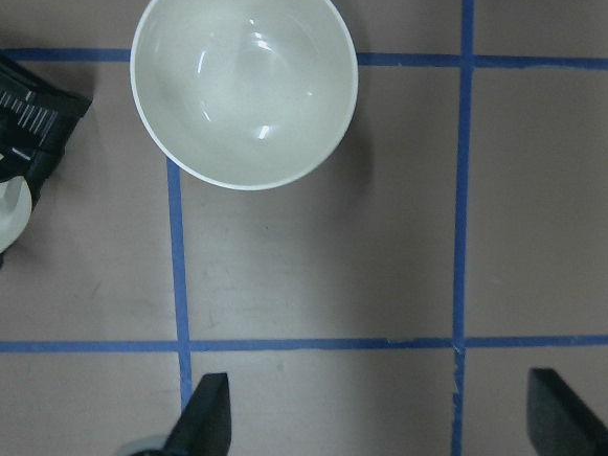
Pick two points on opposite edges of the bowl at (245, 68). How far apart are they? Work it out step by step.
Real span ≈ 14.9 cm
Edge pixels: (131, 72), (357, 72)
Apparent span = 357 - 131 = 226 px
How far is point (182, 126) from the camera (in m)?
0.361
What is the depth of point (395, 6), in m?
0.391
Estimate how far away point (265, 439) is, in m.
0.435
